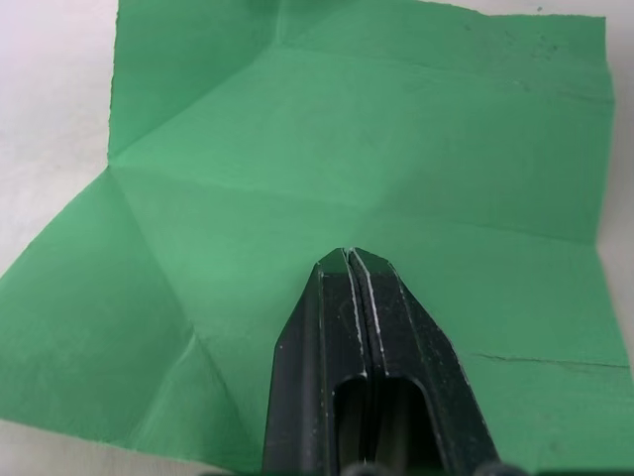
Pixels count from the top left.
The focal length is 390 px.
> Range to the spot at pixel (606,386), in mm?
Roughly 86mm.
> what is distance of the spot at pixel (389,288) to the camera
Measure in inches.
Roughly 2.8in.
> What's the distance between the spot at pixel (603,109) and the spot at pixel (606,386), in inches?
Roughly 3.3in.
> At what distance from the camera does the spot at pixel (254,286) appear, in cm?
Roughly 9.9cm.
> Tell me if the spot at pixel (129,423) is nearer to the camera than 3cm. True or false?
False.
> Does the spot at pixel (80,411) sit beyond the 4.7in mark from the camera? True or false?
False.
